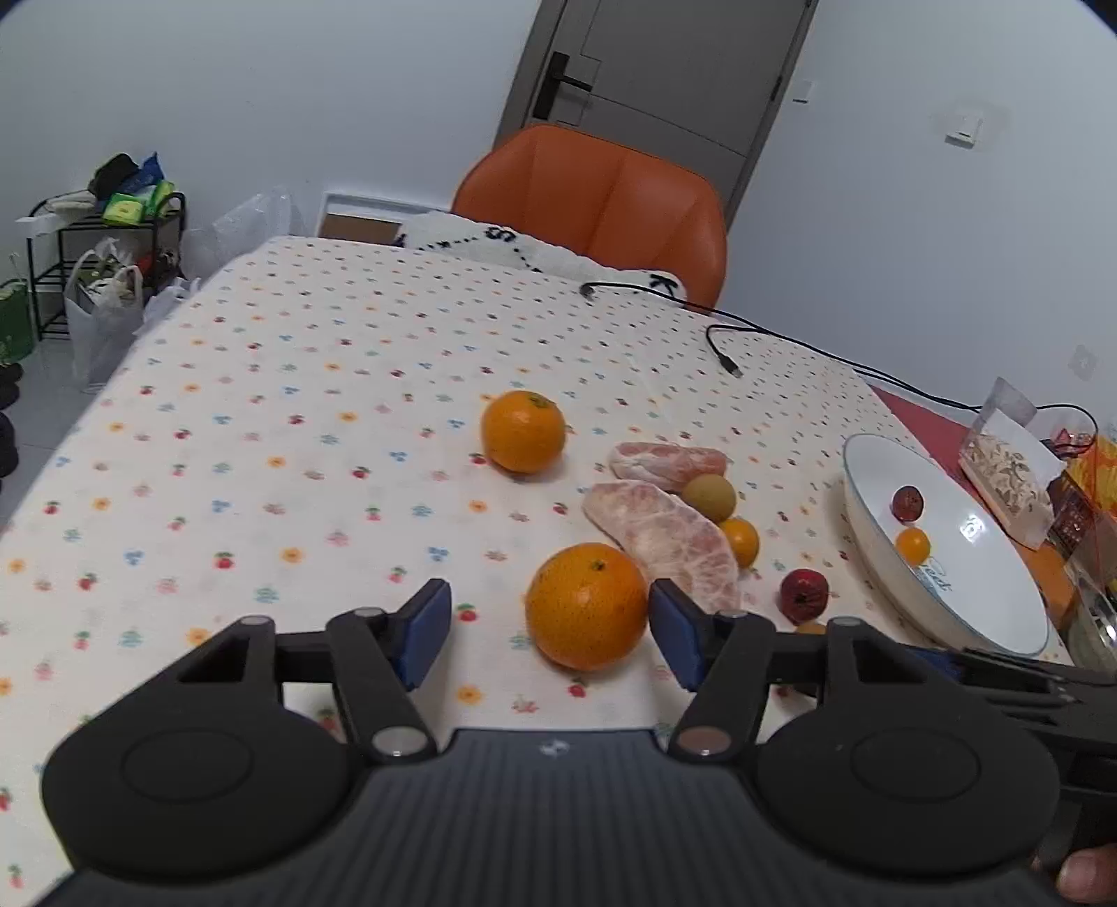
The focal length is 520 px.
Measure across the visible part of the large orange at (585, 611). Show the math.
Physical size ≈ 4.2 cm
Endpoints: (585, 543), (585, 672)
Apparent size = 672 − 543 = 129 px
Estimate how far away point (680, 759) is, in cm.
5.9
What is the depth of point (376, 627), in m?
0.10
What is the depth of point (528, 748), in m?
0.06
